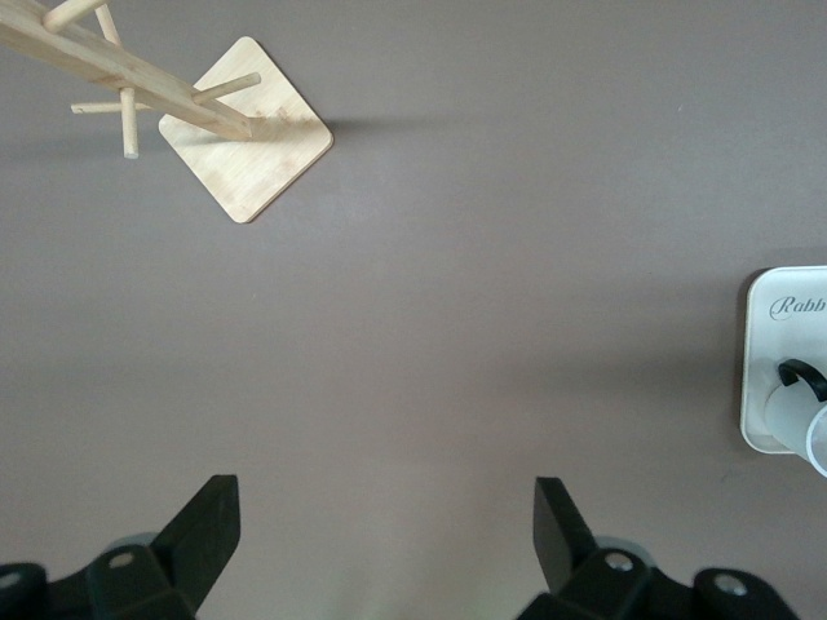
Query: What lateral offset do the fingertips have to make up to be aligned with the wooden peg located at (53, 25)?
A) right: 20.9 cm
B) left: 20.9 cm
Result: B
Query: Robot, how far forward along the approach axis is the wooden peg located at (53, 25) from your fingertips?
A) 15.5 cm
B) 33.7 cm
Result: A
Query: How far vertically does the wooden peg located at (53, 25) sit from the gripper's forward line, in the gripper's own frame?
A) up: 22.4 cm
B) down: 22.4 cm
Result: A
